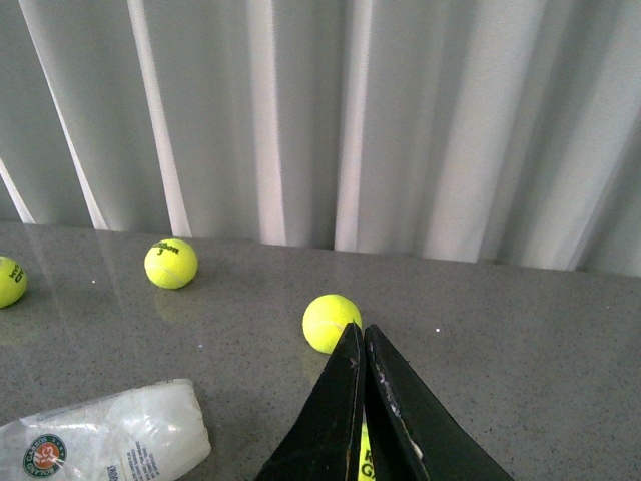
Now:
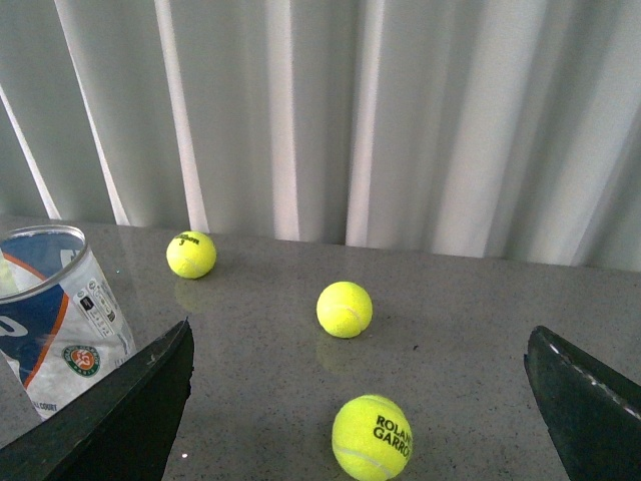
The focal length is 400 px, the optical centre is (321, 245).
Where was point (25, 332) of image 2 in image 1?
out of view
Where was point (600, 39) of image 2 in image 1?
[600, 36]
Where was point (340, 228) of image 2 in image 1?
[328, 232]
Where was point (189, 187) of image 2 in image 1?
[169, 191]
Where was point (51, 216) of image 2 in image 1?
[24, 221]
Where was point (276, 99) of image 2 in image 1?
[259, 98]
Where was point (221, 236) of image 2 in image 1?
[205, 241]
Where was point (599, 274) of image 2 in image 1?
[595, 279]
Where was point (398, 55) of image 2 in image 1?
[387, 52]
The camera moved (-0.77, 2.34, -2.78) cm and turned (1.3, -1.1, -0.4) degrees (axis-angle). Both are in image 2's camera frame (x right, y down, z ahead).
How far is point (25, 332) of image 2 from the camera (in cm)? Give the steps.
In image 1: out of view, so can't triangulate
Depth ≈ 25.3 cm
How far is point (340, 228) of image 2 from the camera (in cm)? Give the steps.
In image 1: (328, 232)
Lens distortion: small
Corrected for the turn = (328, 232) rotated by (-1.3, 1.1, 0.4) degrees = (336, 241)
Shift in y = 241 - 228 = 13 px
Pixels from centre = 241 - 245 = -4 px
Depth = (focal length * move down - pixels from centre * move ahead) / shift = (400 * 2.34 - (-4) * (-2.78)) / 13 = (936 - 11.12) / 13 = 924.88 / 13 = 71.1 cm
